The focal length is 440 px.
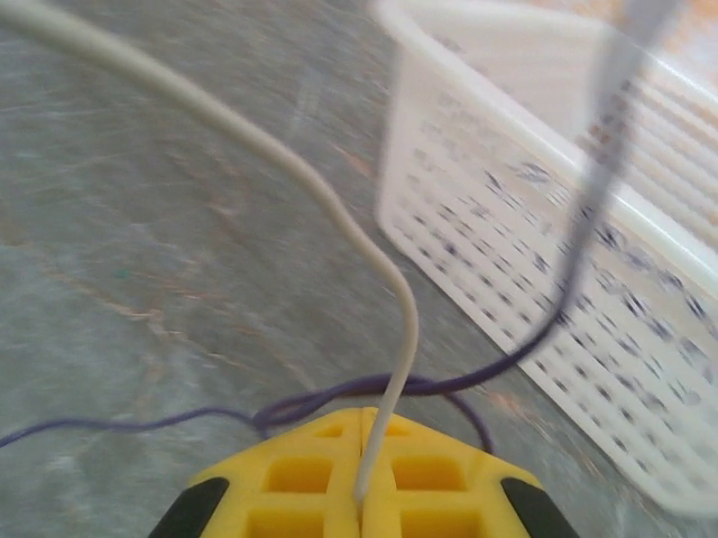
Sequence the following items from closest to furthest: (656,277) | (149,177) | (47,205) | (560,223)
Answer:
(656,277) < (560,223) < (47,205) < (149,177)

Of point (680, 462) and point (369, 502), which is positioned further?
point (680, 462)

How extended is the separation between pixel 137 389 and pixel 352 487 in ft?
0.35

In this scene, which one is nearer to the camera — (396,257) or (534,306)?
(534,306)

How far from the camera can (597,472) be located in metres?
0.19

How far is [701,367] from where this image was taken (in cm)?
13.4

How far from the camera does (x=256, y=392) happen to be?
0.16m

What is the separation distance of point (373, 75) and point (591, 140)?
0.21 meters

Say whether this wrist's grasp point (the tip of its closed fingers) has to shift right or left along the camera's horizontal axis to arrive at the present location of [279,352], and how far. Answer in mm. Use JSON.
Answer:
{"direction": "left", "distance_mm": 33}

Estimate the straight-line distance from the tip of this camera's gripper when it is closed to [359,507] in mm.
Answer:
36

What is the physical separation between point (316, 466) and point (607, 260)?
114 millimetres

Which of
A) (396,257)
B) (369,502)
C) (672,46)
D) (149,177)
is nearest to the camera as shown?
(369,502)

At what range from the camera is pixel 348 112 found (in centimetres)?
31.9

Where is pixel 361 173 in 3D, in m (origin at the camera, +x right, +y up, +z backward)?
(-0.001, 0.057, -0.273)

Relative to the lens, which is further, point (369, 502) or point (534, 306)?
point (534, 306)

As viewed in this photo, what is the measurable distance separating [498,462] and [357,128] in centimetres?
27.3

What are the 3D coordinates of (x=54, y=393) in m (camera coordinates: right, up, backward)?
(-0.094, -0.039, -0.131)

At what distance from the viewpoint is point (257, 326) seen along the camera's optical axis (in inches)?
6.84

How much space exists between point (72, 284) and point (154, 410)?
0.188 ft

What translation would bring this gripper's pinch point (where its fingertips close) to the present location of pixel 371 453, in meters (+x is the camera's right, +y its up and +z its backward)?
(0.001, 0.005, 0.023)

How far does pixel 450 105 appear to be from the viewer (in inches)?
6.14

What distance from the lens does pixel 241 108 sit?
10.67 inches

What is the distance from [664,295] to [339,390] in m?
0.11

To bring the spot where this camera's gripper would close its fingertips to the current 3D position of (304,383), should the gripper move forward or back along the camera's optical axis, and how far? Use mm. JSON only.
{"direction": "forward", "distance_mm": 72}

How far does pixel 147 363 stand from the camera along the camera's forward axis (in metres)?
0.15

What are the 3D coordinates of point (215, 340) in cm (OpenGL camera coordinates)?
(-5.5, -2.8, -16.3)

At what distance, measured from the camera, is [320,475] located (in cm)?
7.1
